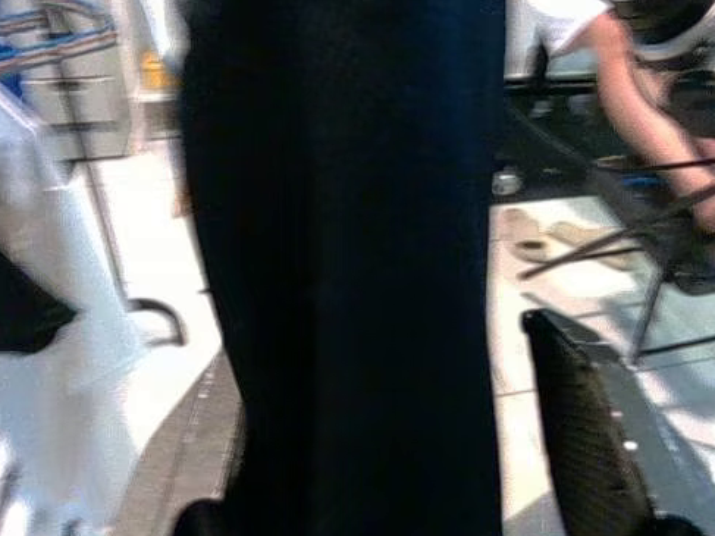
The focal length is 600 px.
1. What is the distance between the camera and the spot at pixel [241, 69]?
Estimated at 6.1 cm.
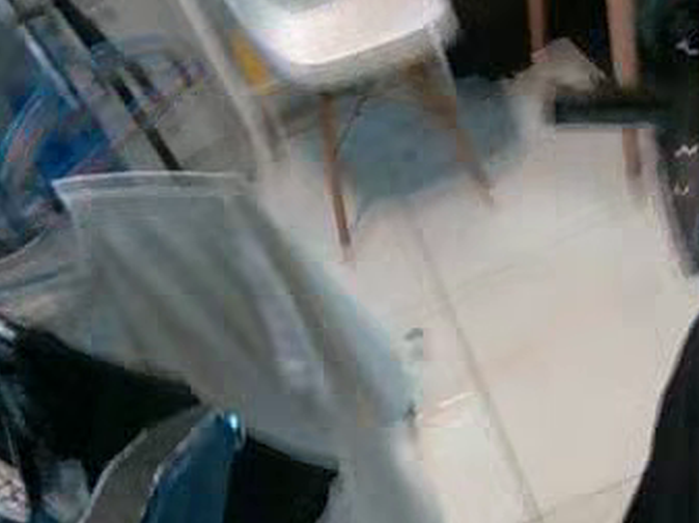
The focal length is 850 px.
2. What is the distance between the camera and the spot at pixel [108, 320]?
Estimated at 68.3 cm.
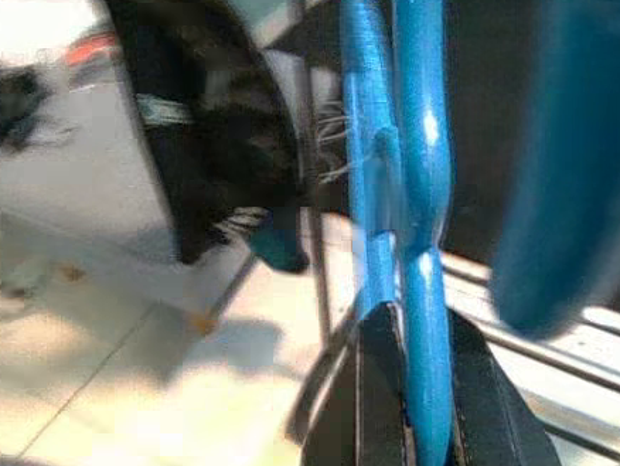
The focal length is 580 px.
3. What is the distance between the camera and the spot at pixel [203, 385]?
Estimated at 104.7 cm.
